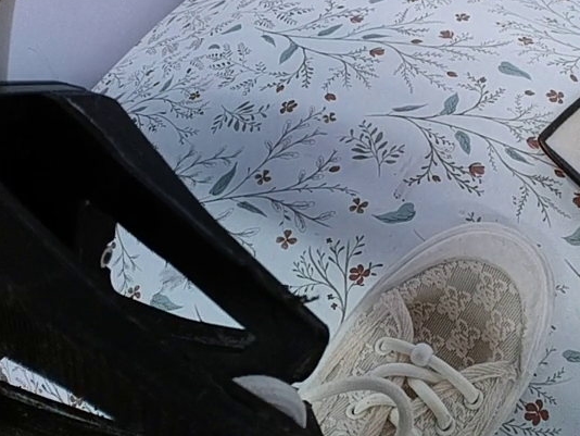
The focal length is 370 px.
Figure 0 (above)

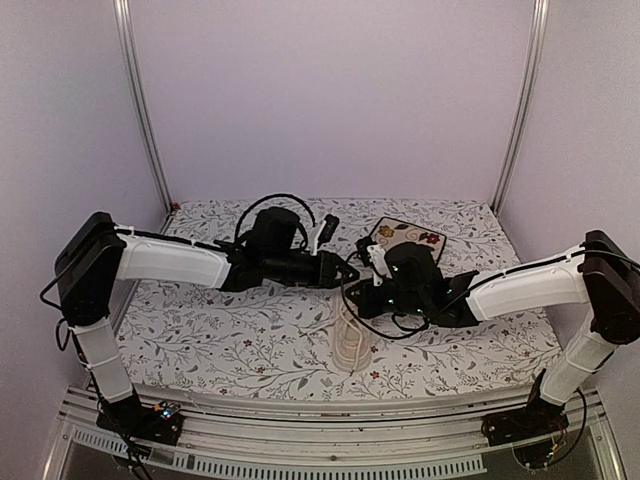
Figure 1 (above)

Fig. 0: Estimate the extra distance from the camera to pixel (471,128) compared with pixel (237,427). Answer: Around 20.6 centimetres
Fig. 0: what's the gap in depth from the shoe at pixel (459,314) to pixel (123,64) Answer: Around 37.2 centimetres
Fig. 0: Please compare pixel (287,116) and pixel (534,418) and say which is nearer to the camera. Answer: Pixel (534,418)
